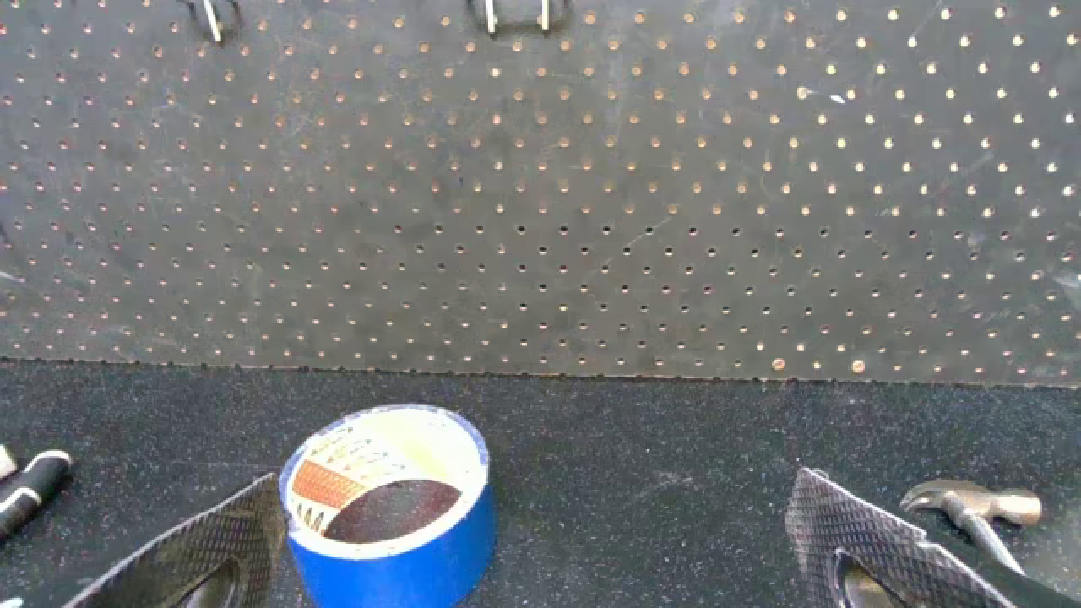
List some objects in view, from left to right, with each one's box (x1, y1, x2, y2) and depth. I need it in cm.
black pegboard: [0, 0, 1081, 385]; 31.7 cm
blue tape roll: [279, 405, 495, 608]; 22.4 cm
hammer: [900, 480, 1042, 574]; 26.4 cm

